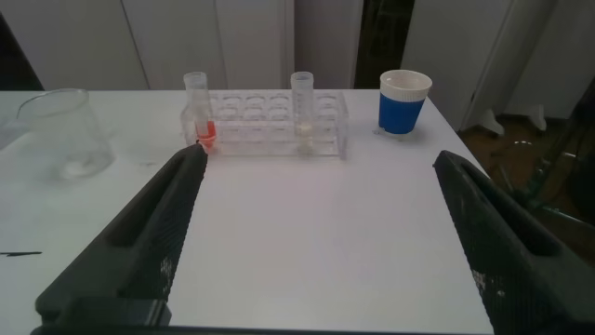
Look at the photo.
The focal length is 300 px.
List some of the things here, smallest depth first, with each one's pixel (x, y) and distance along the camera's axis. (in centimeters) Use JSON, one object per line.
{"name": "clear glass beaker", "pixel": [62, 122], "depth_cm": 37.9}
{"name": "clear test tube", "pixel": [301, 82], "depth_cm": 40.0}
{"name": "clear test tube", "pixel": [198, 105], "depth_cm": 42.2}
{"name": "blue and white cup", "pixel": [403, 93], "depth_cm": 44.5}

